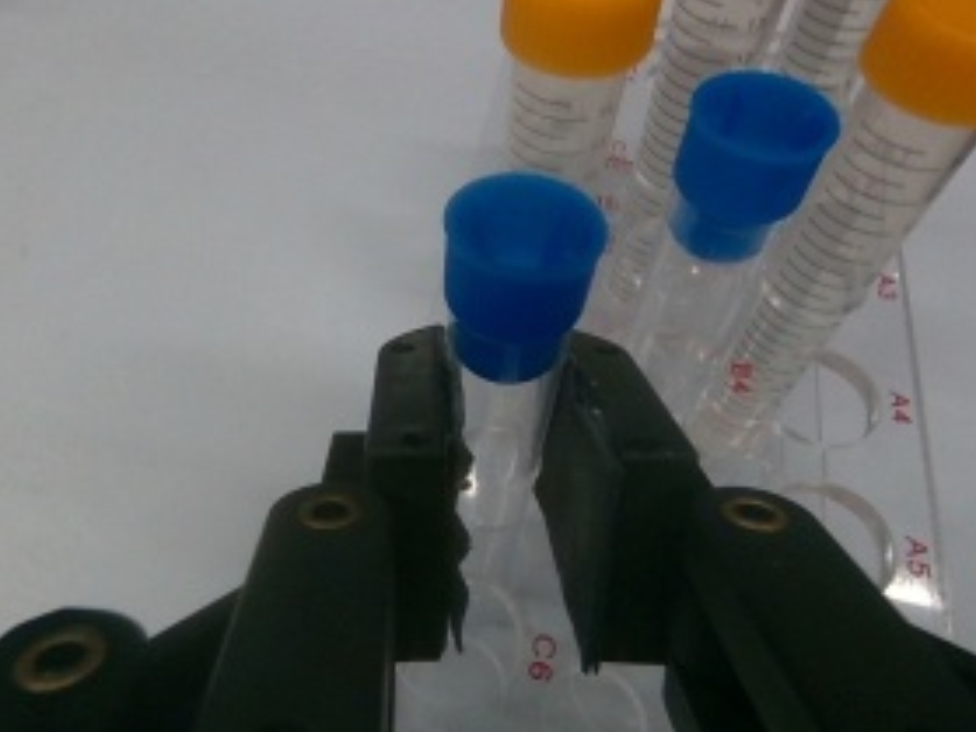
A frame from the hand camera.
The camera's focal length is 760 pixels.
Prompt: Within the frame, could more equal-width items be lined up side by side to the right of the blue-capped tube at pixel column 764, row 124 than to its left?
Response: no

Prompt: If the arm picks up the blue-capped tube and sets it down on the blue cap at pixel column 522, row 222, is its sideways motion in the image rightward?
Response: no

